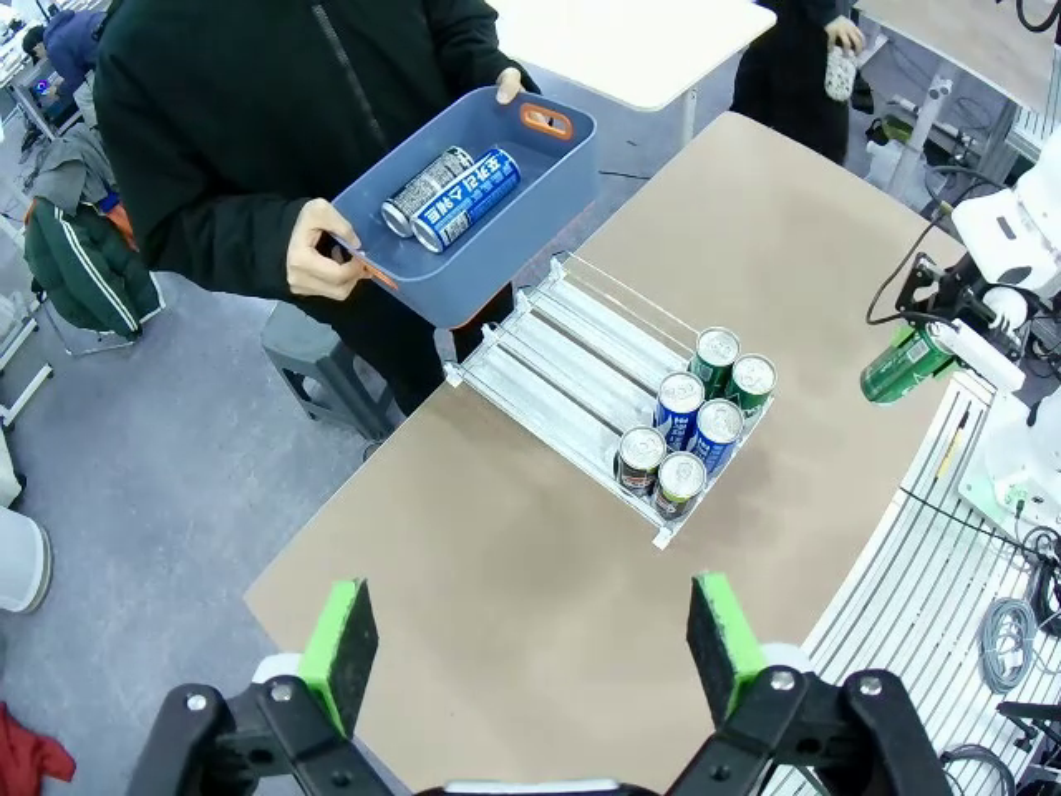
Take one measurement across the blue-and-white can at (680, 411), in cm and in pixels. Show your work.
Physical span ≈ 4.6 cm
Edges: (656, 403), (696, 416)
Apparent span = √((696 − 656)² + (416 − 403)²) = 42 px
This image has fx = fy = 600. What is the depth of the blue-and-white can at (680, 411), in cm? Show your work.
Distance from the camera = focal length × physical span / apparent span = 600 × 4.6 / 42 = 65.7 cm
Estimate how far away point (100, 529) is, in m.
1.748
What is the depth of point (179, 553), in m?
1.691
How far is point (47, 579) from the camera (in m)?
1.645
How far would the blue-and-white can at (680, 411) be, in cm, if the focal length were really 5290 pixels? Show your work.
Distance from the camera = focal length × physical span / apparent span = 5290 × 4.6 / 42 = 579.4 cm
